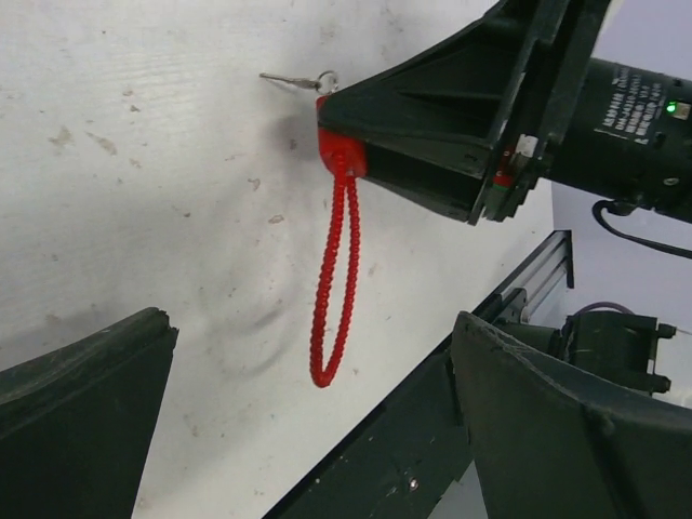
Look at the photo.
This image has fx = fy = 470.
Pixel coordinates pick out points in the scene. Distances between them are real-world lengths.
Distance (pixel (95, 233), pixel (2, 83)):
0.06 m
measured depth of pixel (361, 100):
0.21 m
more remote of pixel (660, 373) and pixel (351, 330):
pixel (660, 373)
which farther pixel (95, 233) or pixel (431, 458):
pixel (431, 458)
pixel (164, 53) z distance from camera:
0.20 m
